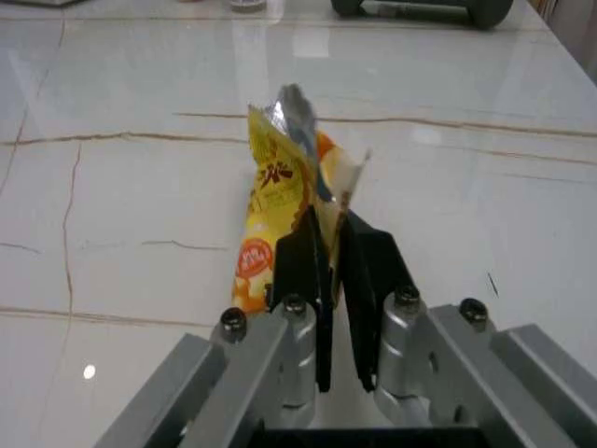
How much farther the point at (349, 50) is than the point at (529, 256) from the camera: 7.1 in.
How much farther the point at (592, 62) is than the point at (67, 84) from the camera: 31.7 in.
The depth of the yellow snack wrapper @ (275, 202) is 5.8 in.
